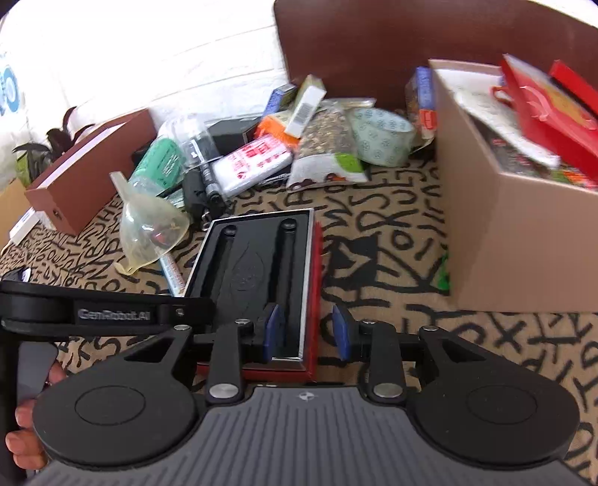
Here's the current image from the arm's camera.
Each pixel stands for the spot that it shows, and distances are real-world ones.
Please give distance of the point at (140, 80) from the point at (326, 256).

~543 millimeters

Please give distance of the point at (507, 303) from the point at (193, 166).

~390 millimeters

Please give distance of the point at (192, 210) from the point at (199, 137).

~128 millimeters

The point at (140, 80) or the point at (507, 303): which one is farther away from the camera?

the point at (140, 80)

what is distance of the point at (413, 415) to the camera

~48 millimeters

